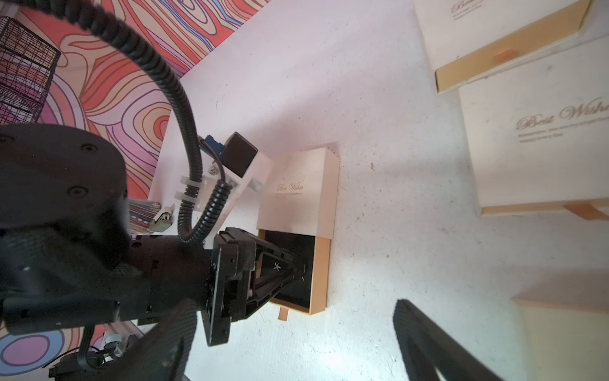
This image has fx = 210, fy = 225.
forward gap from fingertips along the gripper's axis to the drawer-style jewelry box at (298, 194): 163 mm.
sideways alignment to the drawer-style jewelry box at (298, 194): Right 2 mm.
